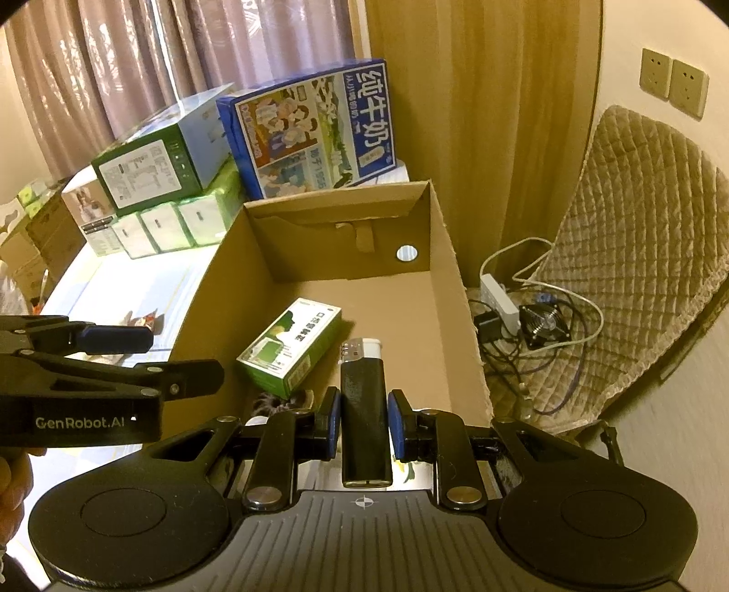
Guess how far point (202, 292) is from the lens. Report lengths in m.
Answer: 0.271
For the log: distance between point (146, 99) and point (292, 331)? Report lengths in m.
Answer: 1.560
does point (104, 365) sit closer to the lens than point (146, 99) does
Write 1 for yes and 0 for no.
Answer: 1
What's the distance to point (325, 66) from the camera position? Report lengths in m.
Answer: 0.459
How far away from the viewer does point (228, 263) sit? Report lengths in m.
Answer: 0.321
